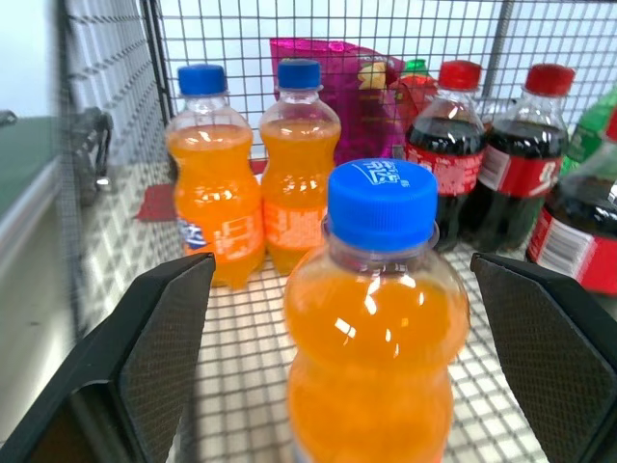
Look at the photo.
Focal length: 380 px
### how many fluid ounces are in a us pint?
16 fluid ounces

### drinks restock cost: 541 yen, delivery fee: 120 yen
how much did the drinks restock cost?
the drinks restock cost 541 yen.

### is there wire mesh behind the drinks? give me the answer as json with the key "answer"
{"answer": "yes"}

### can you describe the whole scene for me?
several plastic drink bottles stand in a wire mesh basket or cart, some with orange liquid and blue caps, others with dark liquid and red caps. a shiny magenta package sits at the back. two dark gripper fingers reach in from the sides, with one orange drink between them.

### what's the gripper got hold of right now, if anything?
nothing yet, its jaws look open

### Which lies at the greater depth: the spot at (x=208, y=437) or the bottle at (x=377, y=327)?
the spot at (x=208, y=437)

